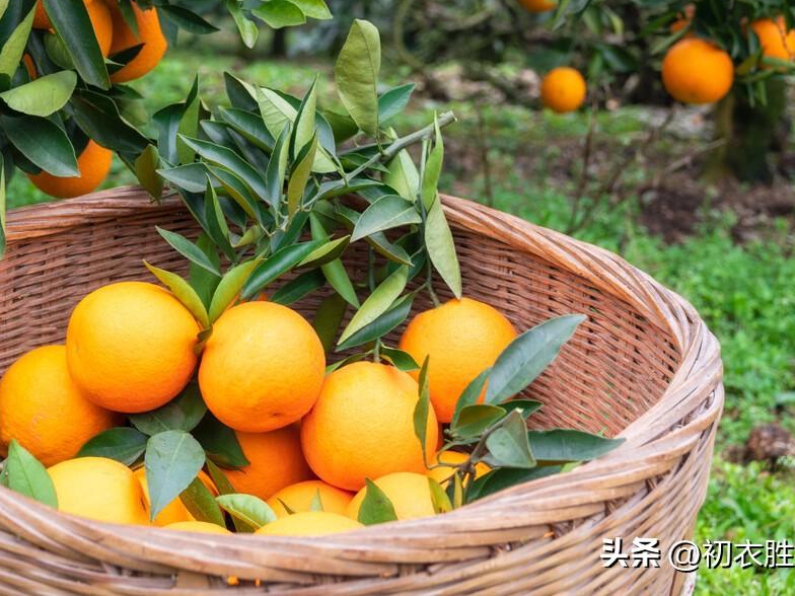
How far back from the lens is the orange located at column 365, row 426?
1.068m.
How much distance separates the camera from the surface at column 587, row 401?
1.178m.
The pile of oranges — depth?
1.057m.
